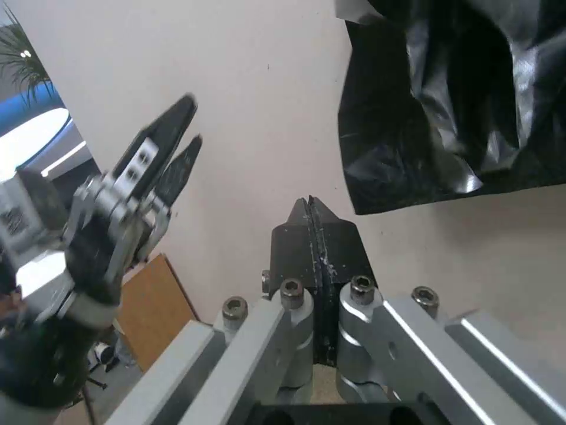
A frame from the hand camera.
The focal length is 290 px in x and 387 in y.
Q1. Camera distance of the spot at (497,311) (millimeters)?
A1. The camera is 485 mm from the spot at (497,311).

